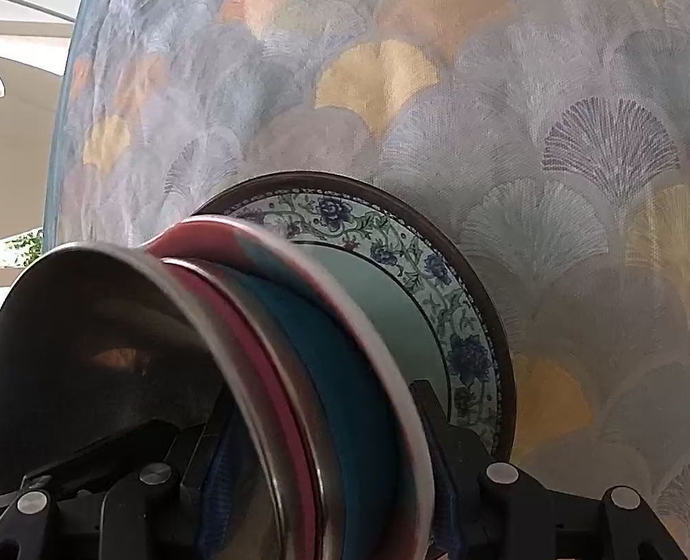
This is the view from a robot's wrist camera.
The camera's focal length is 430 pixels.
Depth estimate for the point at (450, 100), please. -> 16.6 cm.
How far is the point at (623, 492) from me, looking through this camera? -> 6.7 cm.
What's nearer the camera in this picture, the point at (541, 130) or the point at (203, 193)? -> The point at (541, 130).
What depth does the camera see the point at (538, 169) at? -> 15.2 cm.
